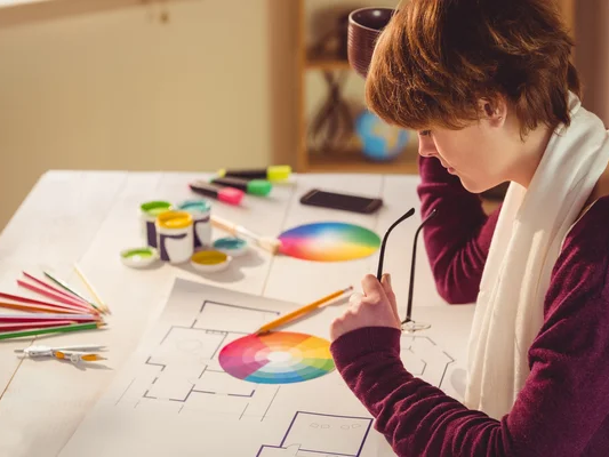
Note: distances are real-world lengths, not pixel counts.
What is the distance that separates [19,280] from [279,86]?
5.84ft

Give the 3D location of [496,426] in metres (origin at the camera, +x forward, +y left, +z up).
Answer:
(0.98, -0.19, -0.20)

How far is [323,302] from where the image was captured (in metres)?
1.43

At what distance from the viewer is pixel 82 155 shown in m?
3.02

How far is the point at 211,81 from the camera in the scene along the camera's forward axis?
10.3 ft

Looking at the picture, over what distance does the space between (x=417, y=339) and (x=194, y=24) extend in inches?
77.0

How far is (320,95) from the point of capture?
10.8ft

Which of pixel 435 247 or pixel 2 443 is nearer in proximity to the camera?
pixel 2 443

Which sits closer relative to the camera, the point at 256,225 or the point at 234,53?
the point at 256,225

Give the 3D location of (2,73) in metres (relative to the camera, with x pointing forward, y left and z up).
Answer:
(2.77, 0.85, 0.44)

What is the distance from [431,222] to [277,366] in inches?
13.5

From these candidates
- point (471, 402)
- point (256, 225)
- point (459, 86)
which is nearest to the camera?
point (459, 86)

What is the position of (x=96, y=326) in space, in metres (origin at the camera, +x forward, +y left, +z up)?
(1.36, 0.29, -0.14)

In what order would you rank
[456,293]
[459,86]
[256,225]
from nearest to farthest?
[459,86] < [456,293] < [256,225]

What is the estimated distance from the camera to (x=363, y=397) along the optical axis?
3.44 feet

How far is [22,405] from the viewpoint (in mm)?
1185

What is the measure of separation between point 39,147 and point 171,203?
132cm

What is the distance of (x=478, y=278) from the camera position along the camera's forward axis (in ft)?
4.56

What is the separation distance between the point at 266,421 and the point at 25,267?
0.59 meters

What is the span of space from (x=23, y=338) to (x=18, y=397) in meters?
0.15

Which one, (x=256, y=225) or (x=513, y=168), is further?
(x=256, y=225)

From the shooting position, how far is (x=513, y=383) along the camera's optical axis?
115 centimetres

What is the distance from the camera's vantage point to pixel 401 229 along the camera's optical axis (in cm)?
169
